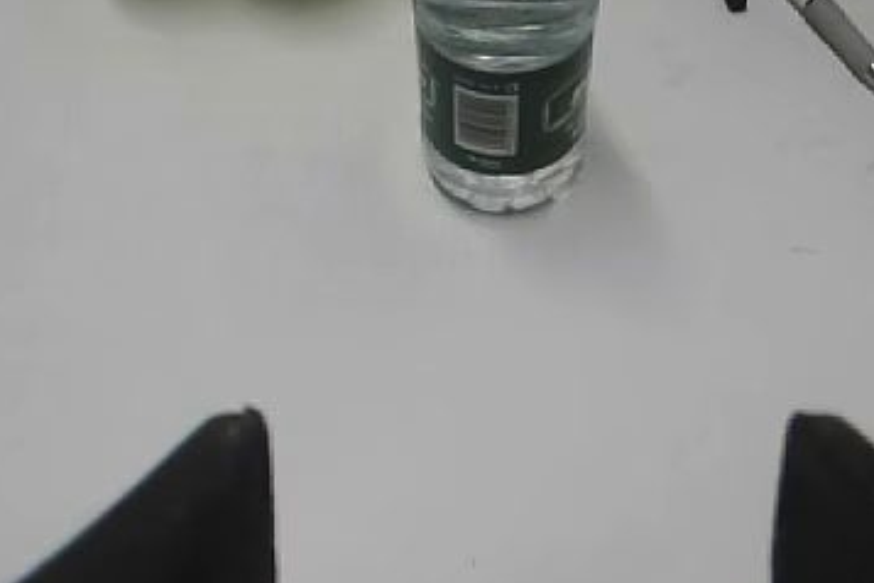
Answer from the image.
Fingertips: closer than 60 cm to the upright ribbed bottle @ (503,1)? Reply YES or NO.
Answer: YES
